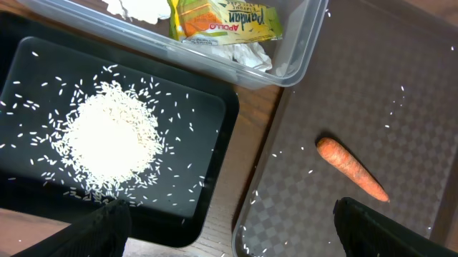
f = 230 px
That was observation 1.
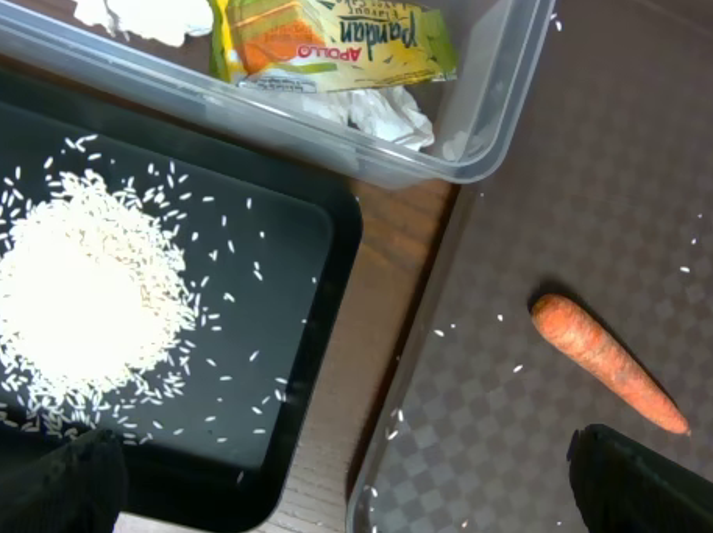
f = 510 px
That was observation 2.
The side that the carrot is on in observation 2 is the right.
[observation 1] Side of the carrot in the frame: right.
